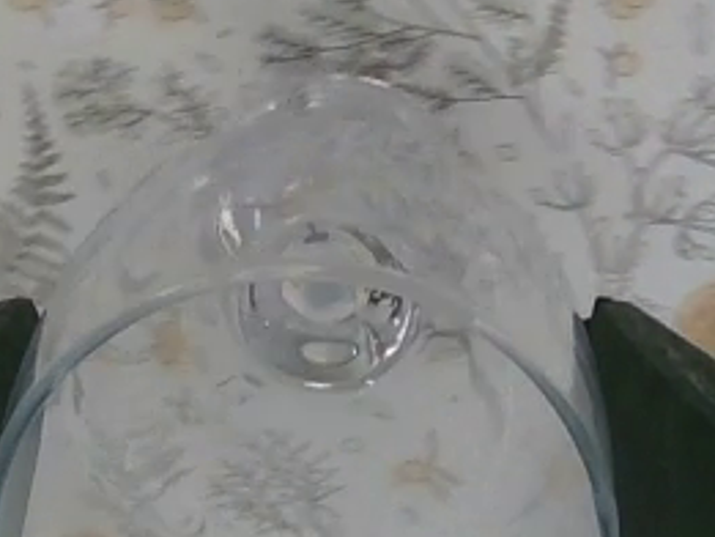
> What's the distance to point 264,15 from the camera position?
About 30.2 cm
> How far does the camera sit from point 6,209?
About 31.4 cm
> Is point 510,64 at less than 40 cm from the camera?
Yep
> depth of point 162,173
About 30.8 cm
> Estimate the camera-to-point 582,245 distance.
About 31.6 cm
